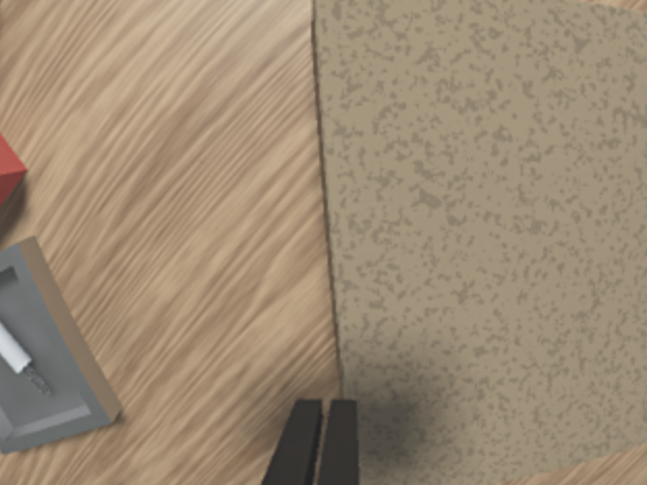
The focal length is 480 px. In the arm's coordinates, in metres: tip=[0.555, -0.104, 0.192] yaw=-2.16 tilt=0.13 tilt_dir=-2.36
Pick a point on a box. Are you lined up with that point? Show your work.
Box: at (500, 226)
Where the gripper would land: (317, 284)
Gap right in the image ≈ 0.055 m
Gap up in the image ≈ 0.036 m
Image right, in the arm's axes = (cos(yaw), sin(yaw)) = (cos(-2.16), sin(-2.16)) = (-0.556, -0.831)
Image up, in the arm's axes = (-sin(yaw), cos(yaw)) = (0.831, -0.556)
Move = gap right · image right + gap up · image up = 0.055 · (-0.556, -0.831) + 0.036 · (0.831, -0.556) = (-0.001, -0.066) m
Goal = tip + move = (0.555, -0.104) + (-0.001, -0.066) = (0.554, -0.170) m
Distance to move = √((-0.001)² + (-0.066)²) = 0.066 m
Lined up (within 0.02 m)? 0.066 ≥ 0.02, so no
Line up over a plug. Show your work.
Plug: at (9, 349)
Where the gripper would land: (317, 284)
Gap right in the image ≈ -0.153 m
Gap up in the image ≈ -0.024 m
Image right, in the arm's axes = (cos(yaw), sin(yaw)) = (cos(-2.16), sin(-2.16)) = (-0.556, -0.831)
Image up, in the arm's axes = (-sin(yaw), cos(yaw)) = (0.831, -0.556)
Move = gap right · image right + gap up · image up = -0.153 · (-0.556, -0.831) + (-0.024) · (0.831, -0.556) = (0.065, 0.140) m
Goal = tip + move = (0.555, -0.104) + (0.065, 0.140) = (0.620, 0.036) m
Distance to move = √(0.065² + 0.140²) = 0.154 m
Lined up already (within 0.02 m)? 0.154 ≥ 0.02, so no
